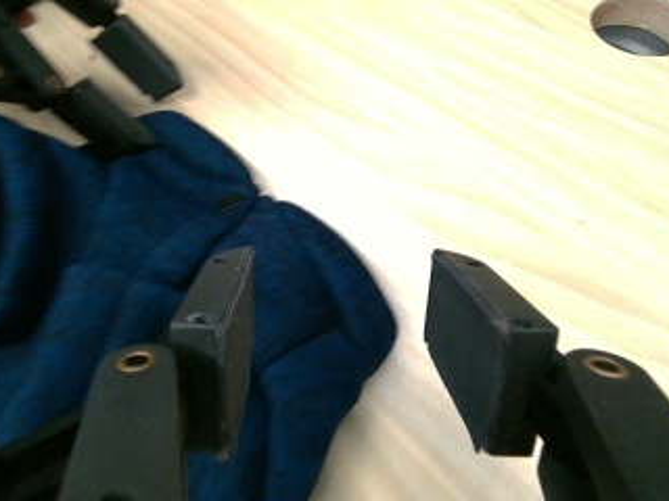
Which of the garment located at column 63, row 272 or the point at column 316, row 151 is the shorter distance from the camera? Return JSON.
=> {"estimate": "garment located at column 63, row 272"}
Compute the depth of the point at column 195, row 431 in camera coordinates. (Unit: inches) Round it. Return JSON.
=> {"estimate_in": 3}
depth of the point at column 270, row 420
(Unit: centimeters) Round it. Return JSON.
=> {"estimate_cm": 14}
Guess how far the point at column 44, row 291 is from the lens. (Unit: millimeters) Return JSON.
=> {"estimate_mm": 169}
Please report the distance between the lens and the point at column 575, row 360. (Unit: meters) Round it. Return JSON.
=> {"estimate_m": 0.07}
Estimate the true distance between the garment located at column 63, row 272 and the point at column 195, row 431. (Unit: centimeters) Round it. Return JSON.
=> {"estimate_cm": 13}
